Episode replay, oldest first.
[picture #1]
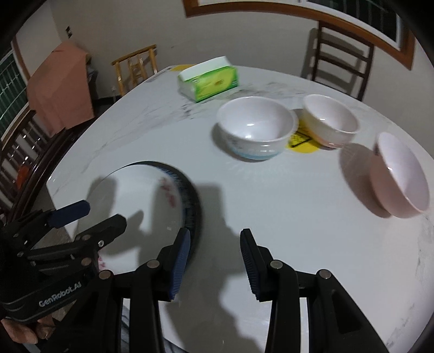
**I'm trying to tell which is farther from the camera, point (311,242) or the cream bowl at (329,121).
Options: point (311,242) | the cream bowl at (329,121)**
the cream bowl at (329,121)

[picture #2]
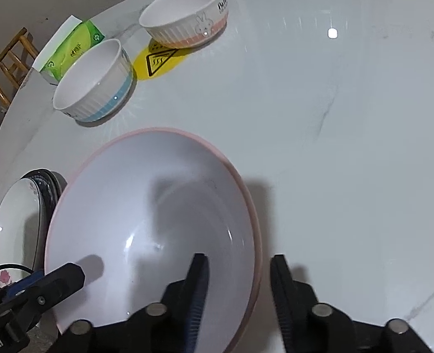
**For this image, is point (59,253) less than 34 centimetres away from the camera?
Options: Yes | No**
Yes

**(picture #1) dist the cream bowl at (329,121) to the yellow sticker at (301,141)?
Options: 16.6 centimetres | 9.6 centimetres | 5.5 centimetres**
9.6 centimetres

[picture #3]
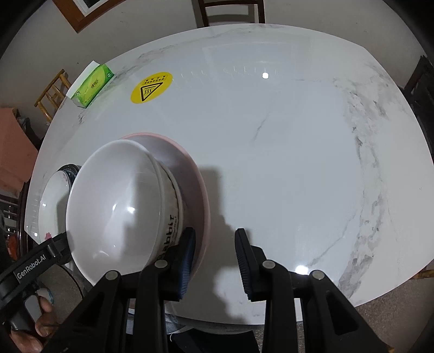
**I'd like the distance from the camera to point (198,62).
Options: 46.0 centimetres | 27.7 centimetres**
27.7 centimetres

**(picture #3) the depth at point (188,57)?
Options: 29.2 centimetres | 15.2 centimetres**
29.2 centimetres

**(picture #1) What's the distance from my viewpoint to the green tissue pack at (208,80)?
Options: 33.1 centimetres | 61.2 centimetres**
33.1 centimetres

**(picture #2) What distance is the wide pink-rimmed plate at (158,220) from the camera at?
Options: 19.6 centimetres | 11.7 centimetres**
19.6 centimetres

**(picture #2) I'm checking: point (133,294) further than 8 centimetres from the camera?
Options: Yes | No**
Yes

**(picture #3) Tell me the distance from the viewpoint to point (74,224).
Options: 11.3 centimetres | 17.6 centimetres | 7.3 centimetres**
11.3 centimetres

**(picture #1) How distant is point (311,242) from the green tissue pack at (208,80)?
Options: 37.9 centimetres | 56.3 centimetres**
37.9 centimetres

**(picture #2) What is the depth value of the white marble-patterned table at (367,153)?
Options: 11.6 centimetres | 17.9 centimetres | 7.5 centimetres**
17.9 centimetres

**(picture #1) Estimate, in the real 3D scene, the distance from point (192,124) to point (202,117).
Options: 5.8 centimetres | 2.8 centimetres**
2.8 centimetres

